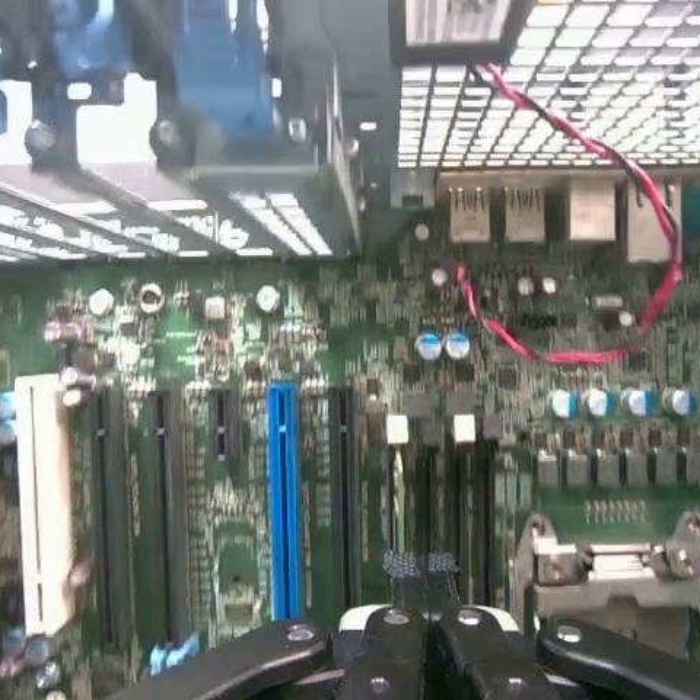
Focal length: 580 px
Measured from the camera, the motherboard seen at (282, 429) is 19 centimeters away.
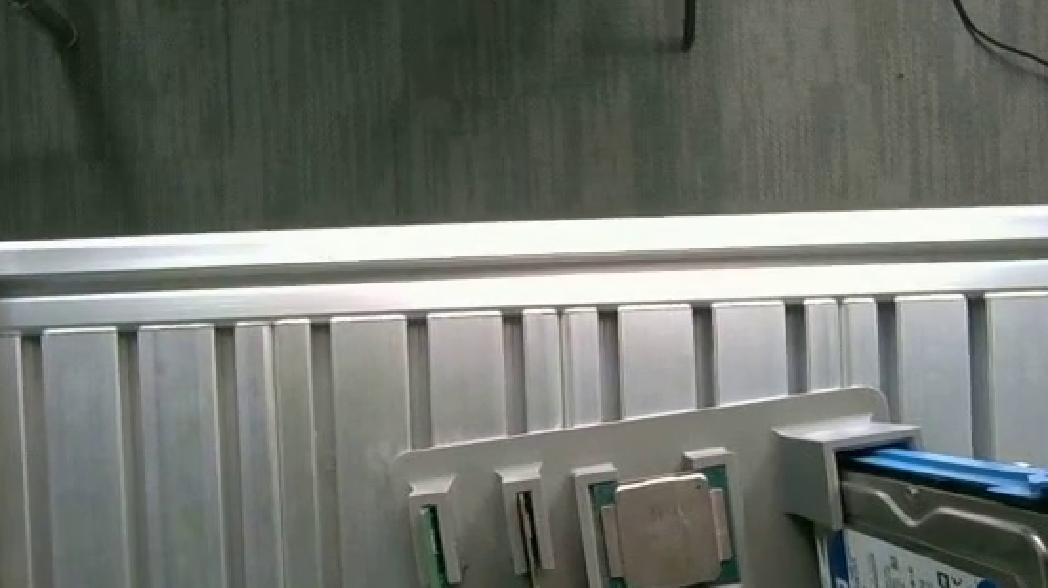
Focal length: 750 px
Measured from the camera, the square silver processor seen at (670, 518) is 29 centimeters away.
